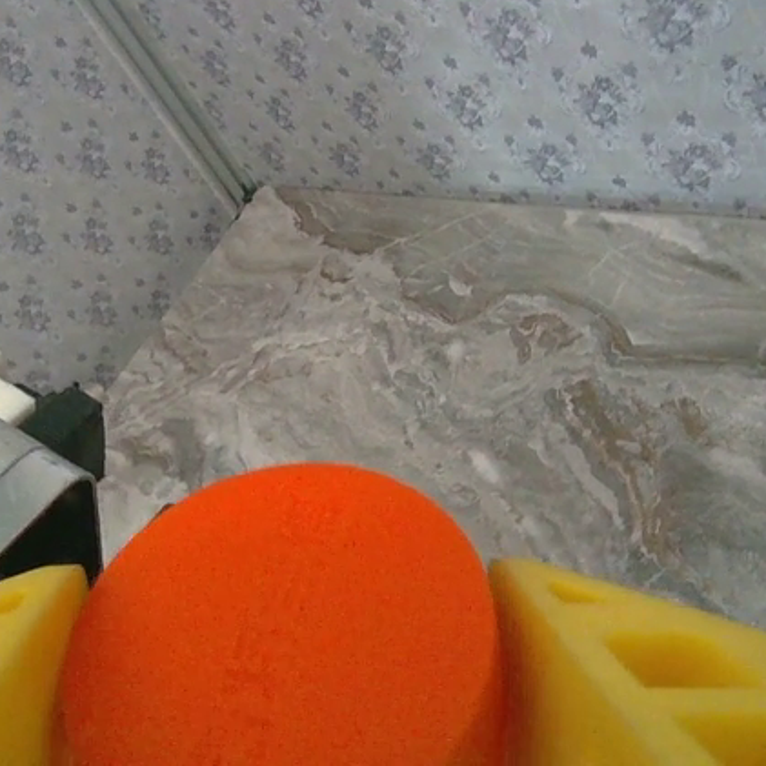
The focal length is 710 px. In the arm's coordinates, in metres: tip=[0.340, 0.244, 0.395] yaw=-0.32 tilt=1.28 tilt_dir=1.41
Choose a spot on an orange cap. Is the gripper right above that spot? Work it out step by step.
Orange cap: at (297, 619)
Where the gripper would land: (288, 599)
Error right in the picture ≈ 0.007 m
Error up in the picture ≈ -0.009 m
Picture right, in the arm's axes = (cos(yaw), sin(yaw)) = (cos(-0.32), sin(-0.32)) = (0.949, -0.315)
Picture up, in the arm's axes = (-sin(yaw), cos(yaw)) = (0.315, 0.949)
Move = error right × picture right + error up × picture up = 0.007 × (0.949, -0.315) + (-0.009) × (0.315, 0.949) = (0.004, -0.011) m
New position = tip + move = (0.340, 0.244) + (0.004, -0.011) = (0.344, 0.233) m
Length of the move = √(0.004² + (-0.011)²) = 0.012 m
Lined up (within 0.02 m)? 0.012 < 0.02, so yes
